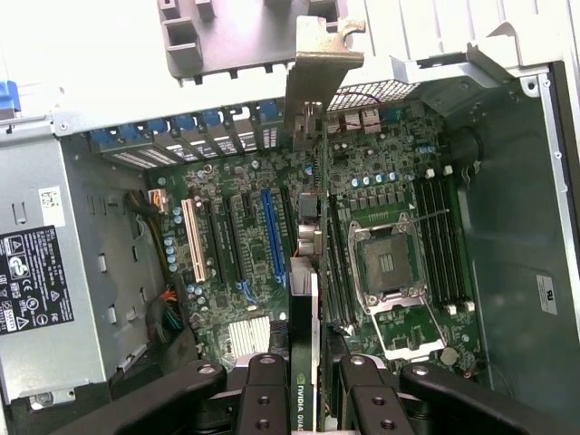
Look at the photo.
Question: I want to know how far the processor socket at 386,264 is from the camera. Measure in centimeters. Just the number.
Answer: 38.6

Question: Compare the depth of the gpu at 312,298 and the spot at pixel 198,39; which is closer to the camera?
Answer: gpu at 312,298

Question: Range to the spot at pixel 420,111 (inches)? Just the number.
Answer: 14.2

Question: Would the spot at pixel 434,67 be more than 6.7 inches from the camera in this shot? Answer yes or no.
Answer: yes

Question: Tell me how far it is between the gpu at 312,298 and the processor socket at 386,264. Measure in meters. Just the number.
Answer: 0.273

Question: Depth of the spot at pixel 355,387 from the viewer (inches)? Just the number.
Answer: 3.5

